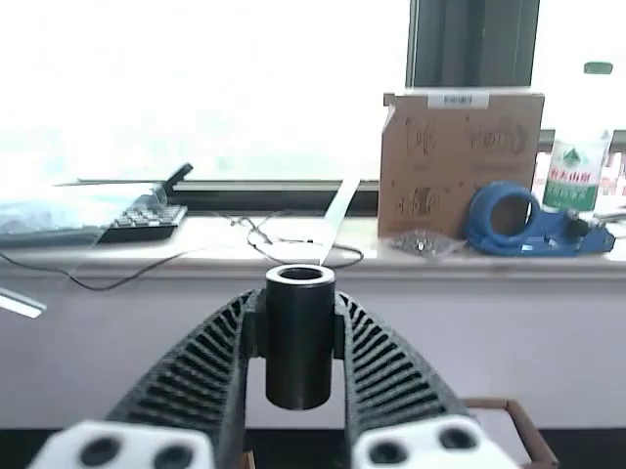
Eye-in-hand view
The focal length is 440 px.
what length is the black sleeve
In meters, please. Round it. -> The longest measurement of the black sleeve is around 0.04 meters.
Any idea how wide the black sleeve is, in meters? Round it. -> The physical width of the black sleeve comes out to 0.02 meters.
Find the distance between the carton and the camera. In meters, please. Round it. -> The z-distance from the camera to the carton is 0.50 meters.
closer one? the black sleeve / the keyboard -> Between the black sleeve and the keyboard, the one more in the foreground is the black sleeve.
